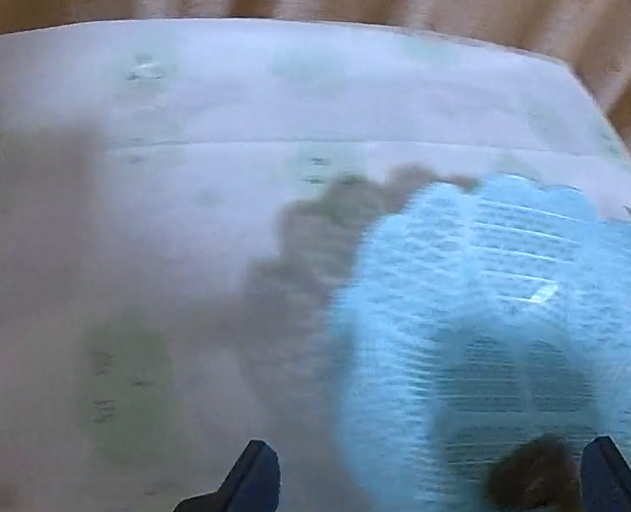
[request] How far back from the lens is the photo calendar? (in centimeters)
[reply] Not found
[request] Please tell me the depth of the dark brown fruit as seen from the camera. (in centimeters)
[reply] 18.1 cm
